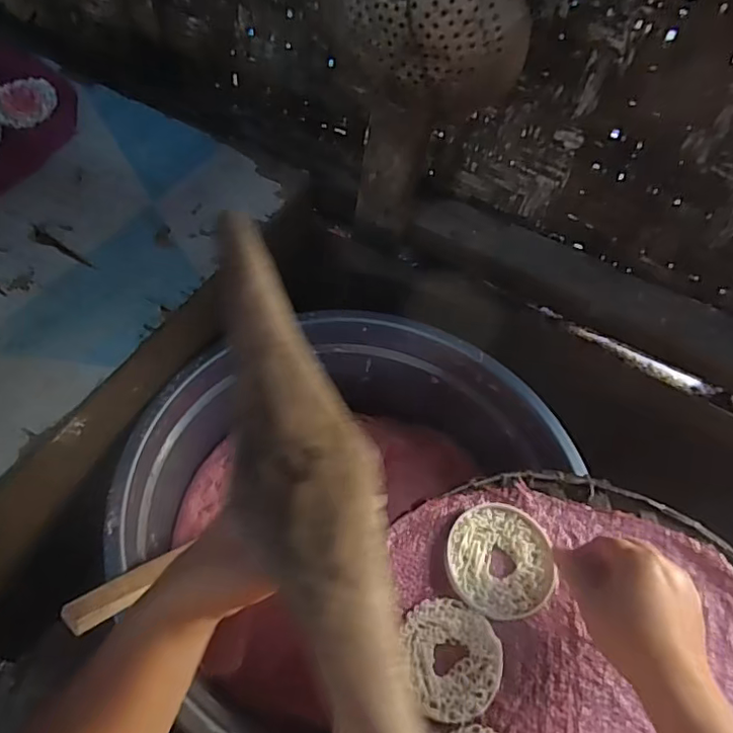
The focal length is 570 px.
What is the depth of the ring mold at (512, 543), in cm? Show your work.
Opposite edges: (500, 502), (500, 621)
Physical size ≈ 9.4 cm
Apparent size = 621 − 502 = 119 px
Depth = focal length × physical size / apparent size = 570 × 9.4 / 119 = 45.0 cm
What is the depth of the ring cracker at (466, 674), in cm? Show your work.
Opposite edges: (452, 598), (453, 725)
Physical size ≈ 9.2 cm
Apparent size = √((453 − 452)² + (725 − 598)²) = 127 px
Depth = focal length × physical size / apparent size = 570 × 9.2 / 127 = 41.3 cm
